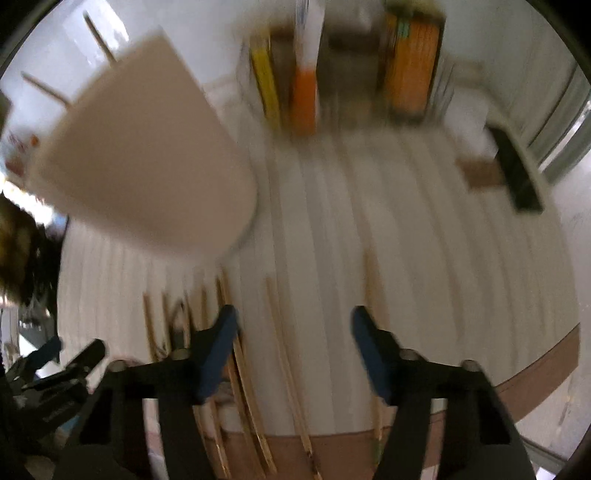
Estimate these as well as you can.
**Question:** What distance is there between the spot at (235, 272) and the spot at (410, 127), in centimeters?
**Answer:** 26.9 centimeters

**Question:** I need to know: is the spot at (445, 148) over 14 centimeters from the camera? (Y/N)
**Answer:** Y

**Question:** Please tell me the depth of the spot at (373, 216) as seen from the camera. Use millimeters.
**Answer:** 208 millimeters

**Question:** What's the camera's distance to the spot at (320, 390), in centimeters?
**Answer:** 17.5 centimeters

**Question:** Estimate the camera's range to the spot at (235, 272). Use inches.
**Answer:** 8.7 inches

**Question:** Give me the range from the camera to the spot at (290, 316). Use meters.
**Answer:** 0.199 meters

